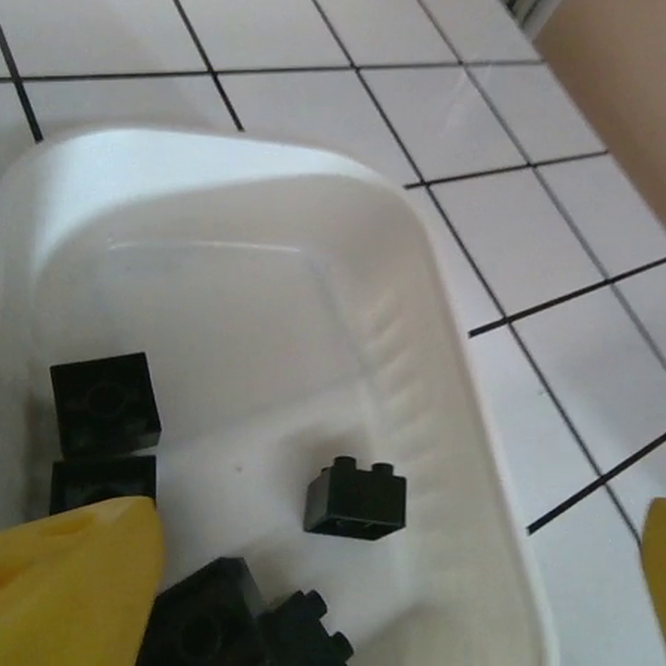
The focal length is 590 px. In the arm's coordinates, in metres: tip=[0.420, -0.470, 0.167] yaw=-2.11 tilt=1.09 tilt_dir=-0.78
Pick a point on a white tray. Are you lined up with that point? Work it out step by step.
White tray: pixel (21, 250)
Going straight down, the gripper lands at: (253, 599)
Offset right in the picture ≈ -0.091 m
Offset up in the picture ≈ 0.102 m
Picture right, in the arm's axes = (cos(yaw), sin(yaw)) = (cos(-2.11), sin(-2.11)) = (-0.513, -0.858)
Picture up, in the arm's axes = (-sin(yaw), cos(yaw)) = (0.858, -0.513)
Move = offset right × picture right + offset up × picture up = -0.091 × (-0.513, -0.858) + 0.102 × (0.858, -0.513) = (0.134, 0.026) m
Goal = tip + move = (0.420, -0.470) + (0.134, 0.026) = (0.554, -0.444) m
Distance to move = √(0.134² + 0.026²) = 0.136 m
Lined up (within 0.02 m)? 0.136 ≥ 0.02, so no
